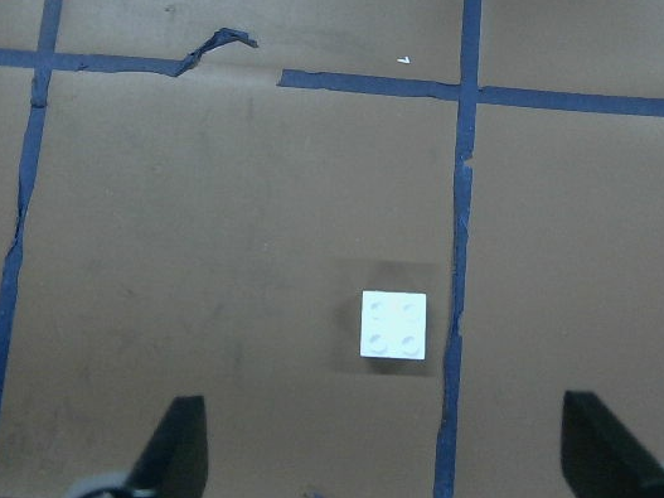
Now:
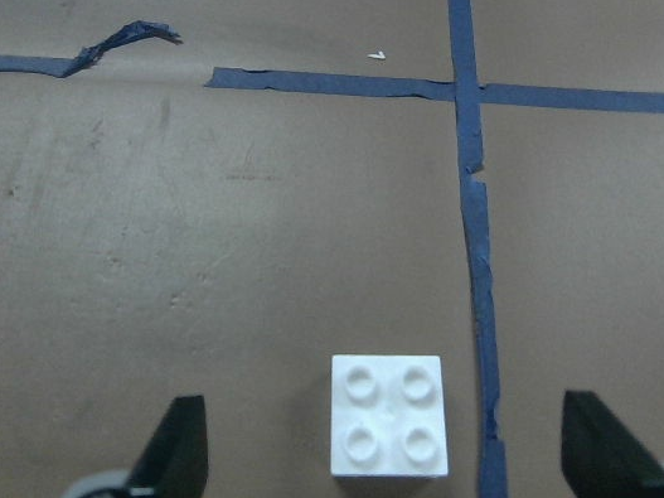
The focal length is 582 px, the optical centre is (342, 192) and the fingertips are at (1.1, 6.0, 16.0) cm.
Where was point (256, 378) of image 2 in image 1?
[316, 296]
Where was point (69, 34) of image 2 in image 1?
[175, 38]
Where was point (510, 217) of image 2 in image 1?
[487, 194]
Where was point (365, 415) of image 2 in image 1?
[380, 327]
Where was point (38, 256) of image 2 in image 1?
[178, 214]
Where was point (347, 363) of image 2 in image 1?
[370, 297]
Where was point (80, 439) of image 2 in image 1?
[218, 325]
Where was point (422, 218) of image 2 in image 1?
[425, 193]
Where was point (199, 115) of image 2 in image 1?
[274, 109]
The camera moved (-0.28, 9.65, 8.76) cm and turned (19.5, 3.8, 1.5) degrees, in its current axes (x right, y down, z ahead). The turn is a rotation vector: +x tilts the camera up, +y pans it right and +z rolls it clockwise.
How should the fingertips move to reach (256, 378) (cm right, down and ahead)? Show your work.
Same point in image 1: (316, 296)
Lens distortion: small
With the camera's turn undone = (316, 296) rotated by (-19.5, -3.8, -1.5) degrees = (277, 526)
Disparity in y = 526 - 378 = 148 px
Pixels from centre = 526 - 192 = 334 px
Depth = (focal length * move down - pixels from centre * move ahead) / disparity = (582 * 9.65 - 334 * 8.76) / 148 = (5616.3 - 2925.84) / 148 = 2690.46 / 148 = 18.2 cm
Right of the camera = (x - centre x) * depth / focal length = (256 - 342) * 18.2 / 582 = -2.7 cm
Down from the camera = (y - centre y) * depth / focal length = (378 - 192) * 18.2 / 582 = 5.8 cm
Offset = (right, down, depth) - fingertips = (-2.7, 5.8, 18.2) - (1.1, 6.0, 16.0) = (-3.8, -0.2, 2.2) cm
Between the fingers? no
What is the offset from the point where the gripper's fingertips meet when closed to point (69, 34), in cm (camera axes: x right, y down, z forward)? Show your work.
Same point in image 1: (175, 38)
Lens distortion: small
With the camera's turn undone = (175, 38) rotated by (-19.5, -3.8, -1.5) degrees = (136, 243)
Disparity in y = 243 - 34 = 209 px
Pixels from centre = 243 - 192 = 51 px
Depth = (focal length * move down - pixels from centre * move ahead) / disparity = (582 * 9.65 - 51 * 8.76) / 209 = (5616.3 - 446.76) / 209 = 5169.54 / 209 = 24.7 cm
Right of the camera = (x - centre x) * depth / focal length = (69 - 342) * 24.7 / 582 = -11.6 cm
Down from the camera = (y - centre y) * depth / focal length = (34 - 192) * 24.7 / 582 = -6.7 cm
Offset = (right, down, depth) - fingertips = (-11.6, -6.7, 24.7) - (1.1, 6.0, 16.0) = (-12.7, -12.7, 8.7) cm
Between the fingers? no
